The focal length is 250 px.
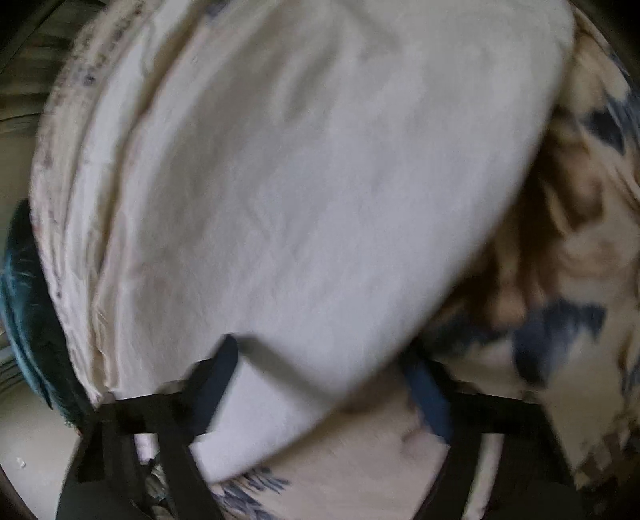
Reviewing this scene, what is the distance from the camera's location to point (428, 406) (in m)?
0.07

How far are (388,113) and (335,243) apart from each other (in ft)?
0.18

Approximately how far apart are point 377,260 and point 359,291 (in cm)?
1.4

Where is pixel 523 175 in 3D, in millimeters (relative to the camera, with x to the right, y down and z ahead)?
(75, -37, 63)

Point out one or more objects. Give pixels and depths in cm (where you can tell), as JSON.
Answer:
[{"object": "bedspread", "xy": [580, 280]}, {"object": "pants", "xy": [304, 192], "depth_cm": 9.3}]

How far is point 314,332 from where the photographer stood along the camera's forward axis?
0.333 ft

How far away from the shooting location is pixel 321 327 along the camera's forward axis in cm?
10.0

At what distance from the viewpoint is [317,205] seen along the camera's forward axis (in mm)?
93

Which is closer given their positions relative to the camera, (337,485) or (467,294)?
(467,294)

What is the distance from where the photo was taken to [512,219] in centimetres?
7.1

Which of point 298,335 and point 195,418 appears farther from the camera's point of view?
point 298,335

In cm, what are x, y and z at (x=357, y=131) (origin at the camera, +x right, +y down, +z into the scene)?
(1.3, -5.4, 8.1)

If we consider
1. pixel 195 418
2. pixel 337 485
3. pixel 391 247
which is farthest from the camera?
pixel 337 485

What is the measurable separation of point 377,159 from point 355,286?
49 millimetres

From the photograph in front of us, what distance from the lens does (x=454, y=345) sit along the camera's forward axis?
91mm

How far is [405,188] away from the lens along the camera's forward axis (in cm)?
8.0

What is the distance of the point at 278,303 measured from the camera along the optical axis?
0.350ft

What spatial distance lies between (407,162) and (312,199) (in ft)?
0.13
